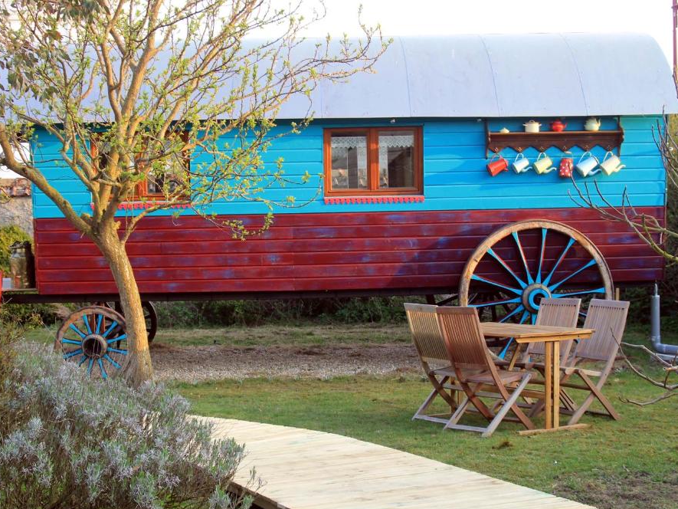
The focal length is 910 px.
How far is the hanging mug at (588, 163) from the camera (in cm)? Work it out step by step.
Edge pixels: (595, 156), (580, 175)
Physical size: about 27.9 cm
Apparent size = sqrt((595 - 580)^2 + (175 - 156)^2) = 24 px
Depth = focal length * physical size / apparent size = 910 * 27.9 / 24 = 1057.9 cm
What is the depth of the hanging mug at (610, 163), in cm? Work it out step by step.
Edge pixels: (601, 171), (620, 158)
Physical size: about 26.0 cm
Apparent size = sqrt((620 - 601)^2 + (171 - 158)^2) = 23 px
Depth = focal length * physical size / apparent size = 910 * 26.0 / 23 = 1028.7 cm
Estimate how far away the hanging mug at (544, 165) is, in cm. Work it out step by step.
Edge pixels: (532, 166), (554, 166)
Physical size: about 24.8 cm
Apparent size = 554 - 532 = 22 px
Depth = focal length * physical size / apparent size = 910 * 24.8 / 22 = 1025.8 cm
